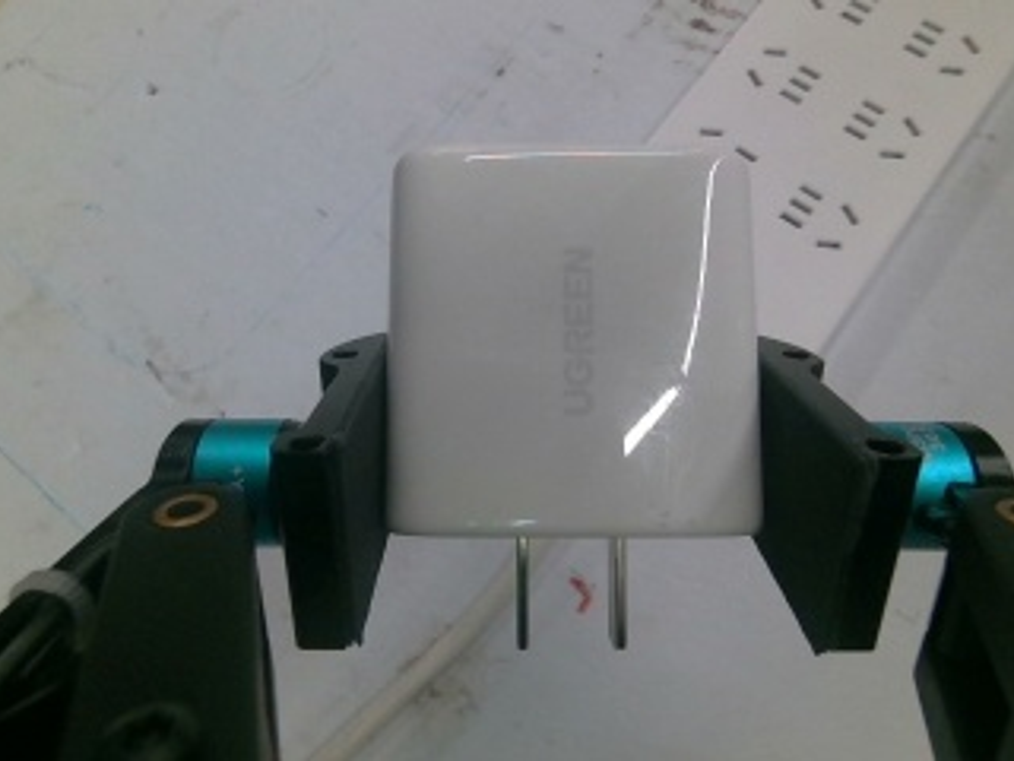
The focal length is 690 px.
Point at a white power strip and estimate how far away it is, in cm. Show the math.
Position in the image: (847, 87)
Edge pixels: (729, 48), (931, 185)
Apparent size = √((931 − 729)² + (185 − 48)²) = 244 px
Actual size ≈ 8.4 cm
Depth = focal length × actual size ÷ apparent size = 690 × 8.4 ÷ 244 = 23.8 cm
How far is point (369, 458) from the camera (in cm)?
8.6
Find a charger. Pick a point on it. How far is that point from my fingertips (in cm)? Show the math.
Where the fingertips would meet: pixel (559, 426), depth ≈ 11.4 cm
Charger: pixel (571, 334), depth ≈ 9.2 cm
Ahead = object depth − fingertip depth = 9.2 − 11.4 = -2.2 cm
Right of the fingertips ≈ 0.0 cm
Down from the fingertips ≈ -1.4 cm
Total distance = √(ahead² + right² + down²) = √((-2.2)² + 0.0² + (-1.4)²) = 2.6 cm
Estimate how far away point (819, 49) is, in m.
0.244
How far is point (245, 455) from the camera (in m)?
0.084
